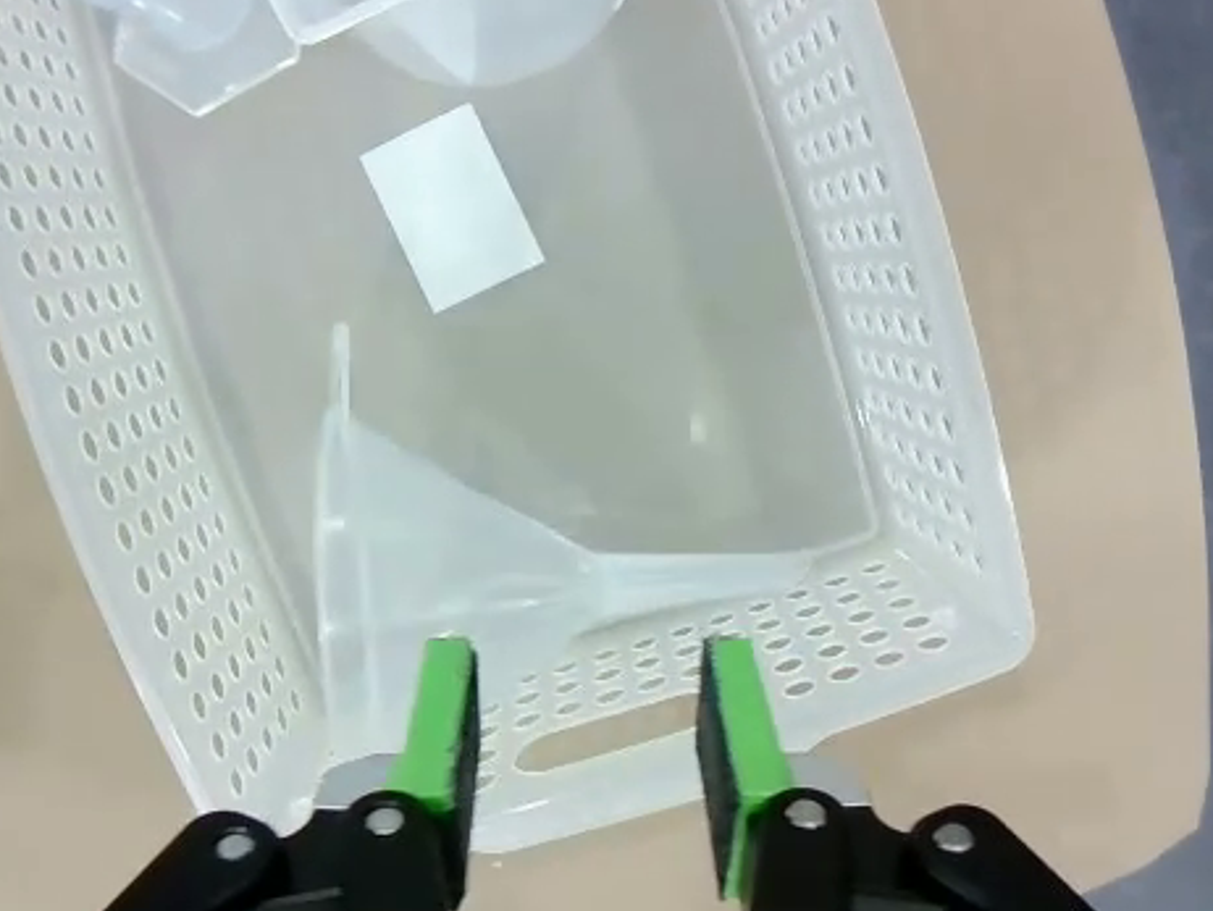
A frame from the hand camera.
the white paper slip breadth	0.04 metres
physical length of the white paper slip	0.05 metres
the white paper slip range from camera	0.27 metres
